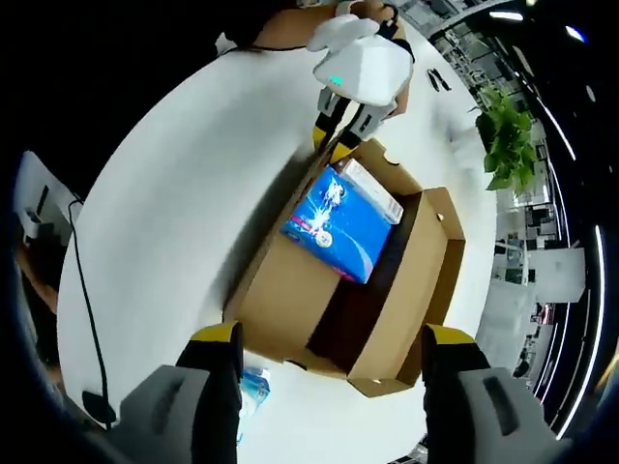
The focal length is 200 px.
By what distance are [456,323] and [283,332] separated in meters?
0.556

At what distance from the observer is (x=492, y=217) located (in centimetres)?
75.4

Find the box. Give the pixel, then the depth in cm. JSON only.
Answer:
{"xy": [279, 299], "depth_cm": 26.5}

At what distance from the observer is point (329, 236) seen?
9.43 inches

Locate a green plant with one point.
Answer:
(507, 145)

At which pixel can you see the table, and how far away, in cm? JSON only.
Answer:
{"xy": [164, 222], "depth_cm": 20.3}

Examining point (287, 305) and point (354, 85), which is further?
point (287, 305)

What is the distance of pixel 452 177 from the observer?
0.530 m

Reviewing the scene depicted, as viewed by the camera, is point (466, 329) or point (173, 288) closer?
point (173, 288)

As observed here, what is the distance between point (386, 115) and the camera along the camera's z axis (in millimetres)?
188

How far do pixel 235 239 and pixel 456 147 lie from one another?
2.319ft

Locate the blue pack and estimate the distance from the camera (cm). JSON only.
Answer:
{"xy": [334, 224], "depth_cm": 24.3}

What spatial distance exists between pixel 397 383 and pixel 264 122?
1.549 feet

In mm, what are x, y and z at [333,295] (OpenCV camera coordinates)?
(17, 90, 303)

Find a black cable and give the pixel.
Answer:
(91,319)

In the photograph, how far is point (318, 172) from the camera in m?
0.241

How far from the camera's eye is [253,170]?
263 mm

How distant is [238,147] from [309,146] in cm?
11.2

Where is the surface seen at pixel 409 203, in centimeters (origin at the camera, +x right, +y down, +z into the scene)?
(13.6, -5.1, 29.6)

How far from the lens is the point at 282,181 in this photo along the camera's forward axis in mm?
282

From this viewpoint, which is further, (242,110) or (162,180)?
(242,110)

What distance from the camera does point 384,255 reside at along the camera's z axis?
0.922 feet
